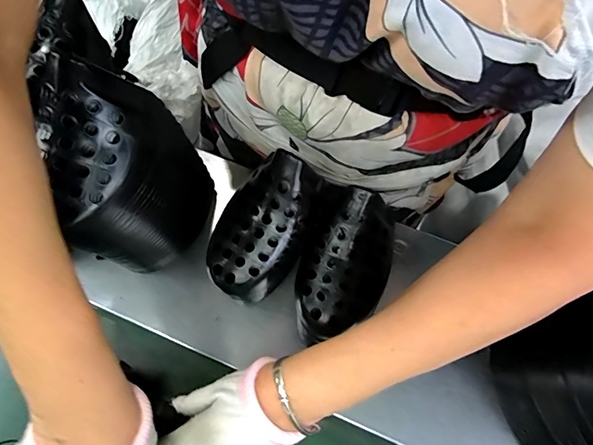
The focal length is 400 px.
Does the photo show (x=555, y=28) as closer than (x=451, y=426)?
Yes

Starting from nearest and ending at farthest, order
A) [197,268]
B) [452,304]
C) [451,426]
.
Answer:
1. [452,304]
2. [451,426]
3. [197,268]

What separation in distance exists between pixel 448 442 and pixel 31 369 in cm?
39.3

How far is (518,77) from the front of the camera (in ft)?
0.65

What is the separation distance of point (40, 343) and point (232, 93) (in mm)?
281

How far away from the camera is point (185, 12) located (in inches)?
20.60

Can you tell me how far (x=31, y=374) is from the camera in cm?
20.4

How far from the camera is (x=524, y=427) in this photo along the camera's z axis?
1.350ft

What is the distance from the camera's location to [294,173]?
0.32m

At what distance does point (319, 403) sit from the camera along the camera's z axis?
0.958 ft

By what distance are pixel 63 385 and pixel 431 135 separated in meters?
0.31

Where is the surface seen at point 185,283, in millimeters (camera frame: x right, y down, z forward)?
(-137, 75, 484)

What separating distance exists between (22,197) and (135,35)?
31.67 inches

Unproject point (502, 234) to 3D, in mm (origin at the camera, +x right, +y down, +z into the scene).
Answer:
(127, 8, 264)

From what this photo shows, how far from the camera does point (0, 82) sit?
0.608 ft

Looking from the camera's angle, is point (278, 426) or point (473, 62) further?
point (278, 426)

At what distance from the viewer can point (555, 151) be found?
0.26m

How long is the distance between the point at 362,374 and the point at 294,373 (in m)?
0.05

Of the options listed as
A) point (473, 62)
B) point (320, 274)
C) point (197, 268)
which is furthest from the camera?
point (197, 268)

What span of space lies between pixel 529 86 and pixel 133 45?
857 mm

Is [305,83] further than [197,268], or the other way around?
[197,268]

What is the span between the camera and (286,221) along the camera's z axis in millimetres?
334

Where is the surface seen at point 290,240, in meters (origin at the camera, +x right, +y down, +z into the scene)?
(-0.006, 0.015, 0.335)
